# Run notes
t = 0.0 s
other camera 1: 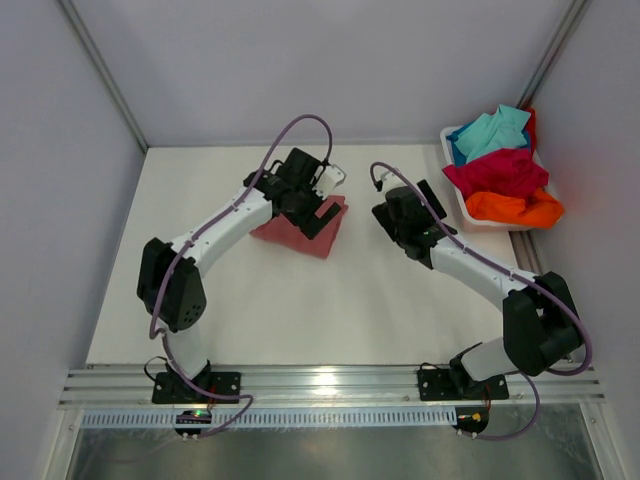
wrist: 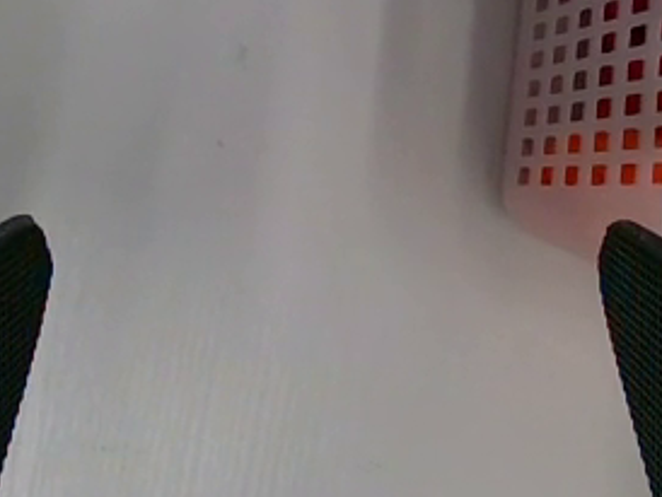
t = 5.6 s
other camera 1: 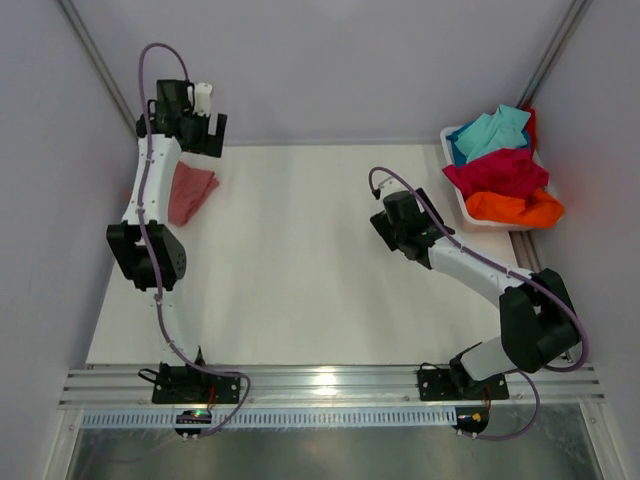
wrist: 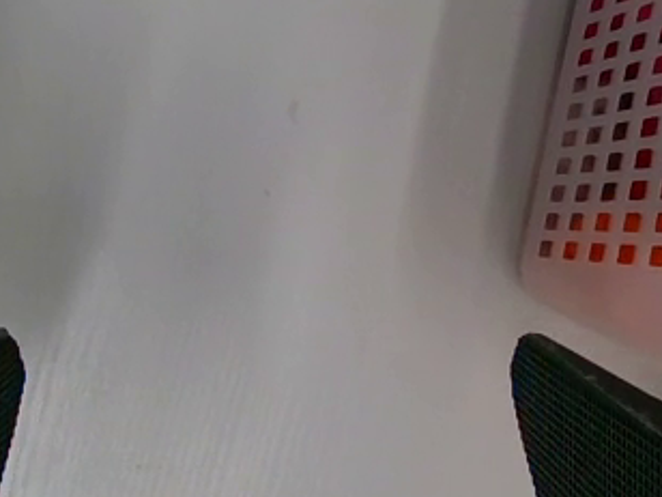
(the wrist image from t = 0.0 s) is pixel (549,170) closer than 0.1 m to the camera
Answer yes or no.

No.

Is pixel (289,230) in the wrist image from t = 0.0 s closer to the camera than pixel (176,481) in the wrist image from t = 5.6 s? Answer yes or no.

No.

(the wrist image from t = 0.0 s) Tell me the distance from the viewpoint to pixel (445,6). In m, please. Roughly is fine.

Approximately 0.33 m.

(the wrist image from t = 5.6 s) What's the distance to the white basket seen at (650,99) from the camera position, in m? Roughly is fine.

Approximately 0.28 m.

